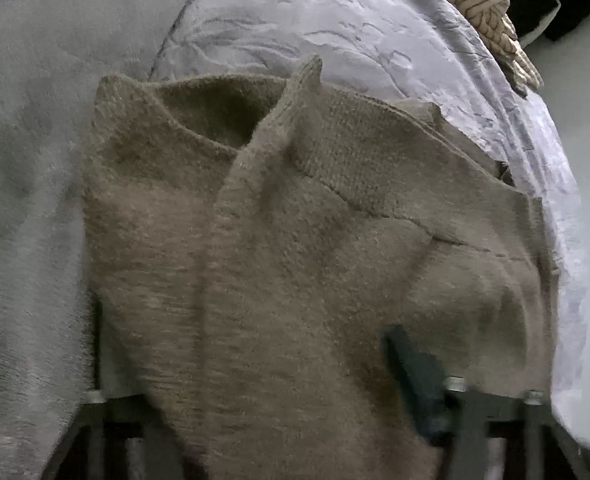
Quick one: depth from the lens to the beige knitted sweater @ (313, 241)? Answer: 12.6 centimeters
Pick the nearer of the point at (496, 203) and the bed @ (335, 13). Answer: The bed @ (335, 13)
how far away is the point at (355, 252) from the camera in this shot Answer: 13.4 centimeters
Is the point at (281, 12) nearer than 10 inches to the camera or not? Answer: Yes
